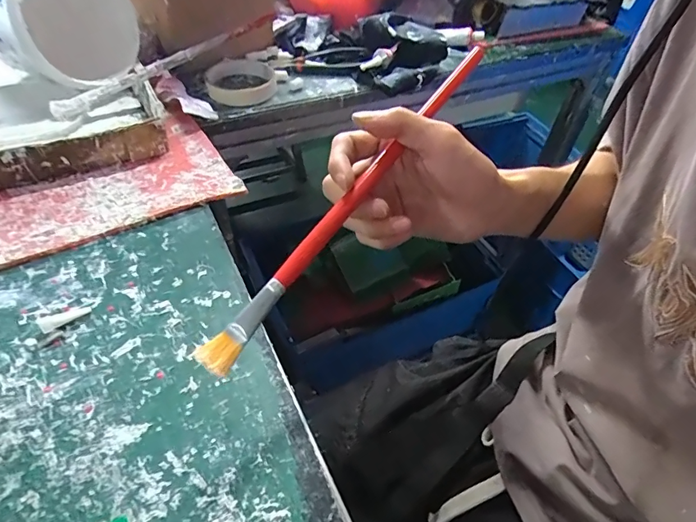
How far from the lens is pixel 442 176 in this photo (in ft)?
0.90

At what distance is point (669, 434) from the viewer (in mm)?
290

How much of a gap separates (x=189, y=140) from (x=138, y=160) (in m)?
0.06

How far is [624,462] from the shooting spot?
31.9 centimetres

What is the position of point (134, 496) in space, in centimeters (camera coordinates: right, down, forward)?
(-11.6, 12.8, 24.3)

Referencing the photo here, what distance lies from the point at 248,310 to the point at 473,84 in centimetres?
57.1

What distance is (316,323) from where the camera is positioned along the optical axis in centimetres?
104.5

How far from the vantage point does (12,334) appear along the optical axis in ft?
1.00

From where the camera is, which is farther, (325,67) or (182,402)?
(325,67)

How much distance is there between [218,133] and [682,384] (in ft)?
1.59

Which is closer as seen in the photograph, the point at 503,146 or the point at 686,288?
the point at 686,288

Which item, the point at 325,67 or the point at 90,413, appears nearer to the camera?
the point at 90,413

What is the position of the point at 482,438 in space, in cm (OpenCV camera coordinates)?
(13.3, 17.5, 43.9)

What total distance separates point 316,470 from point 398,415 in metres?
0.21

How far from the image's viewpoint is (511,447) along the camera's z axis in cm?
40.2

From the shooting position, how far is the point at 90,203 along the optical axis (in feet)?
1.28

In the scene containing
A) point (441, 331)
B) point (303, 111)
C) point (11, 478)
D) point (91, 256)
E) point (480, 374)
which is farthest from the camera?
point (441, 331)

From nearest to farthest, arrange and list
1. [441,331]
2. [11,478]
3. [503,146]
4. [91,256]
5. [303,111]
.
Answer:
[11,478]
[91,256]
[303,111]
[441,331]
[503,146]

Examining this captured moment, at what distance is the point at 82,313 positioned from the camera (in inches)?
12.52

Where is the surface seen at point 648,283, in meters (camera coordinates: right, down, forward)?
(0.199, 0.015, 0.295)

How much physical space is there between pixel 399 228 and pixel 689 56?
0.639 feet

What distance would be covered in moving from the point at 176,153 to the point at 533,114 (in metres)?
1.32

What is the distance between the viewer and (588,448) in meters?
0.36
